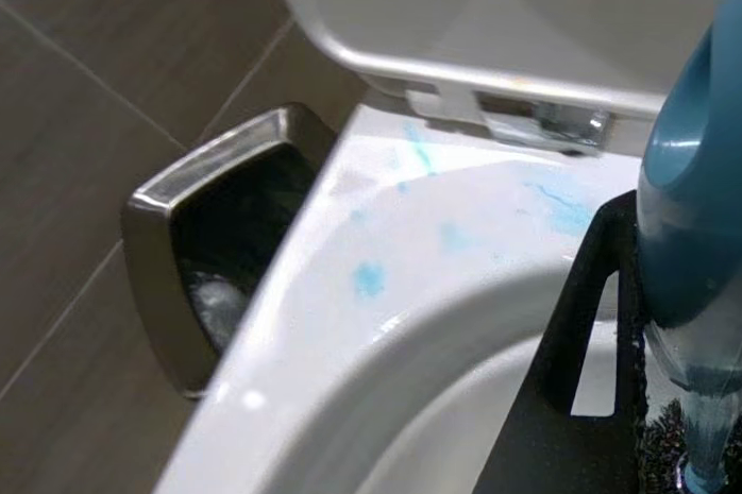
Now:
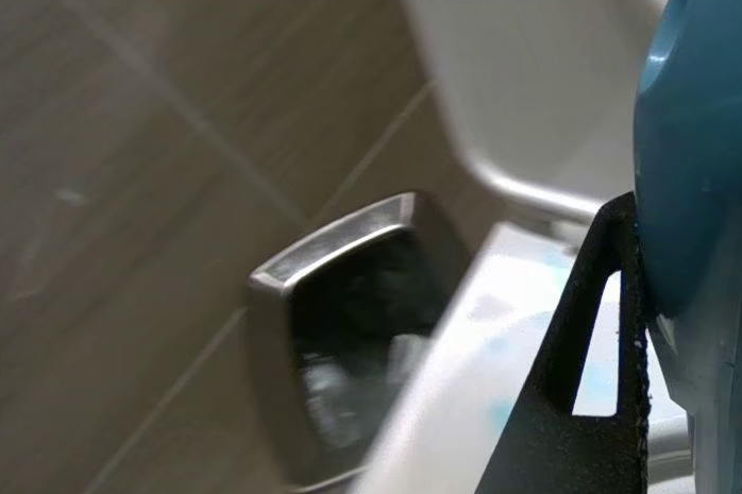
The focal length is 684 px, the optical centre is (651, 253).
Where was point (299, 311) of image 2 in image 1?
[185, 233]
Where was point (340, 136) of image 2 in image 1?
[212, 55]
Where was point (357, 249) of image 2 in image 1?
[240, 166]
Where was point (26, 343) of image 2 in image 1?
out of view
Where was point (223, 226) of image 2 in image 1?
[91, 149]
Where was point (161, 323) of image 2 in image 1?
[33, 251]
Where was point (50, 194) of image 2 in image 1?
out of view
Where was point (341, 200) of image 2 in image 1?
[222, 123]
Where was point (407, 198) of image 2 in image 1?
[285, 112]
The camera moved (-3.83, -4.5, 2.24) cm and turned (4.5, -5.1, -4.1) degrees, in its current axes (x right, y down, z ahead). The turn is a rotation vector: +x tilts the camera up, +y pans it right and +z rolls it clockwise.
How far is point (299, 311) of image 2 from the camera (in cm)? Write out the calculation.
Match in image 1: (185, 233)
Lens distortion: too large to triangulate
Estimated depth ≈ 55.2 cm
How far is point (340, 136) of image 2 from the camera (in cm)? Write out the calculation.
Match in image 1: (212, 55)
Lens distortion: too large to triangulate
Estimated depth ≈ 61.1 cm
